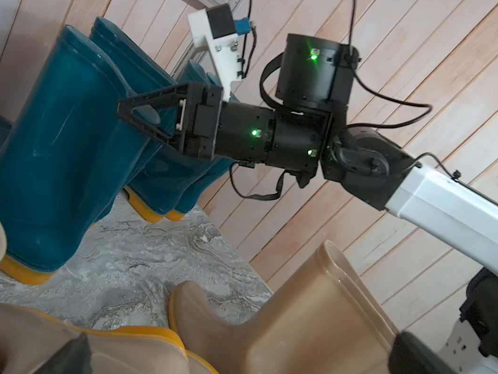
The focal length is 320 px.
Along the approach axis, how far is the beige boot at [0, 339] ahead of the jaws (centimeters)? approximately 8.7 cm
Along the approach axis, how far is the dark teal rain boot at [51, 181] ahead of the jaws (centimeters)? approximately 23.6 cm
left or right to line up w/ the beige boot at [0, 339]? left
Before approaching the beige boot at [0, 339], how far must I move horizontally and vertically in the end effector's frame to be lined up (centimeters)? 17.0 cm left, 11.6 cm down
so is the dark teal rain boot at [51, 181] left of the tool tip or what yes
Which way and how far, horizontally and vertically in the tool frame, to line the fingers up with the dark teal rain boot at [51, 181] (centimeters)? 20.3 cm left, 7.9 cm down
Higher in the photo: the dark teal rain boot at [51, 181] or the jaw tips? the dark teal rain boot at [51, 181]
